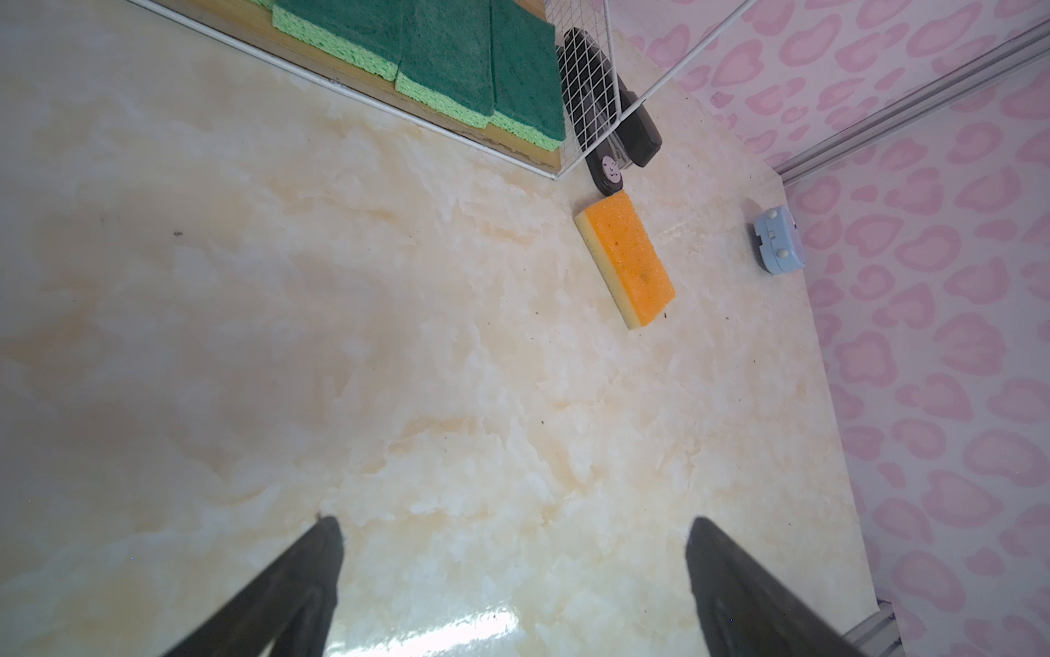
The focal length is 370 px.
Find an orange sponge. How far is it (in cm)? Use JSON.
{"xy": [610, 226], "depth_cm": 34.3}
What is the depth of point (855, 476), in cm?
62.3
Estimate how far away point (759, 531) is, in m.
0.405
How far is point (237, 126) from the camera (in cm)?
20.4
